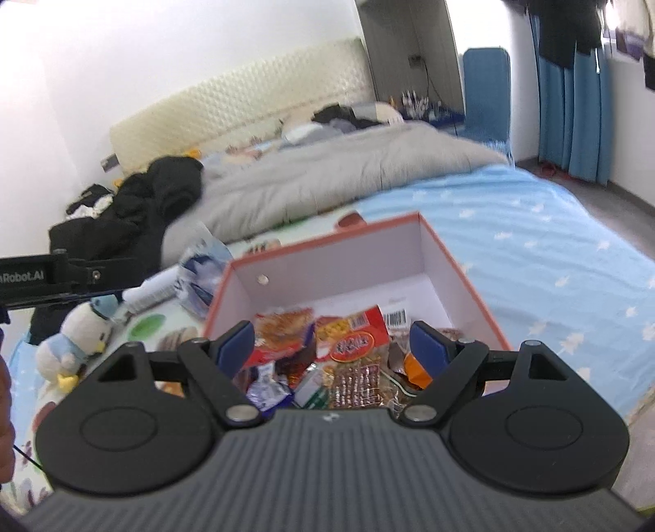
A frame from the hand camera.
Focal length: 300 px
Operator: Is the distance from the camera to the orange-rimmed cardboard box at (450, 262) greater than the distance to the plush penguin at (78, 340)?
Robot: nope
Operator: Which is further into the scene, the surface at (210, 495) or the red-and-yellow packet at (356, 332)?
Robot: the red-and-yellow packet at (356, 332)
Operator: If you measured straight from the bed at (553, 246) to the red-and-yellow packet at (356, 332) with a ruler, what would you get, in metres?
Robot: 0.404m
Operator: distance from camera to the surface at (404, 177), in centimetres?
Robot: 74.7cm
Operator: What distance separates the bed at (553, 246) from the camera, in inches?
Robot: 17.4in
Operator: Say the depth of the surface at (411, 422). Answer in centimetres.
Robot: 5.4cm
